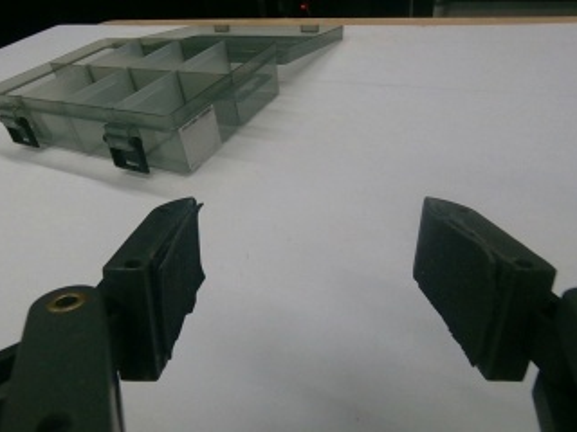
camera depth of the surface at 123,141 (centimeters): 23.0
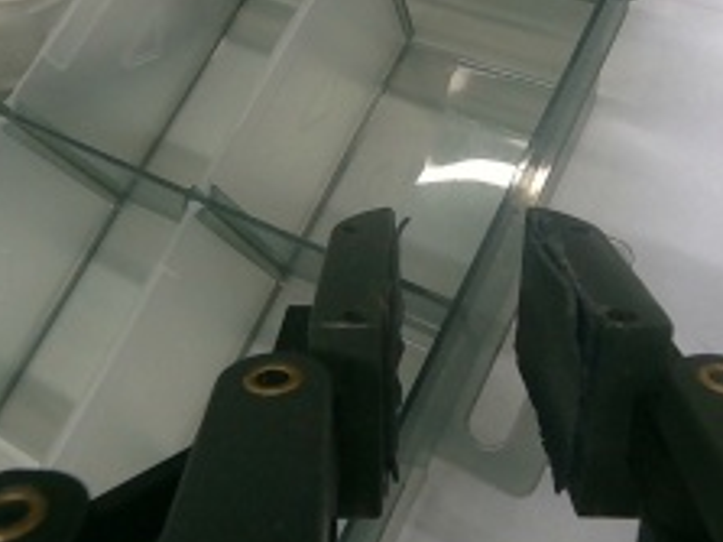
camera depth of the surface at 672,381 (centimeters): 7.0
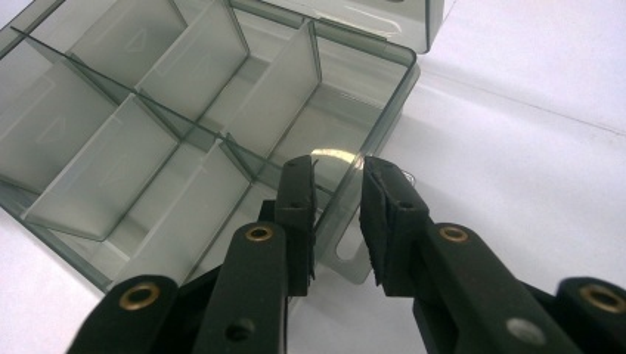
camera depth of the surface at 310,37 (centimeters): 14.2
